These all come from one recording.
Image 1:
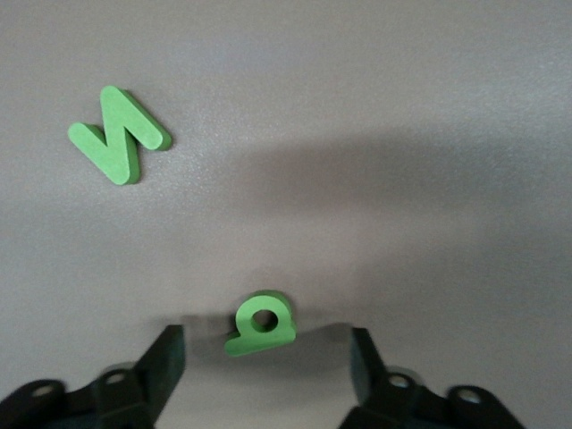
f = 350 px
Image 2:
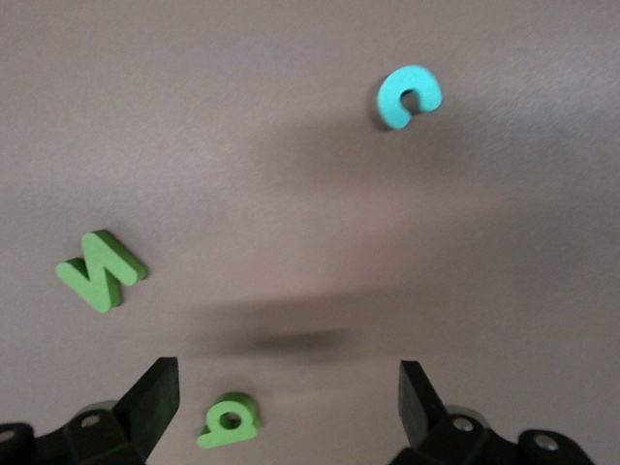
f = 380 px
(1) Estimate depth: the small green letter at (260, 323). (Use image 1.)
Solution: Around 15.6 centimeters
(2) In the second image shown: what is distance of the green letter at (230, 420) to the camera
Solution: Around 19.7 centimeters
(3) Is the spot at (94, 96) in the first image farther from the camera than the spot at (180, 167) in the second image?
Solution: No
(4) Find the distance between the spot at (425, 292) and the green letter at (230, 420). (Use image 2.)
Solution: Around 12.2 centimeters
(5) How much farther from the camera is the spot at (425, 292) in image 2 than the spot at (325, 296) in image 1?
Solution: 2.7 centimeters
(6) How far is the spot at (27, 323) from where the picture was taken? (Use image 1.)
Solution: Around 16.0 centimeters
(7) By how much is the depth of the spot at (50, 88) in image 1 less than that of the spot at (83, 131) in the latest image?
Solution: 2.5 centimeters
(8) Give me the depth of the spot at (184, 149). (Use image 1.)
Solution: Around 14.6 centimeters
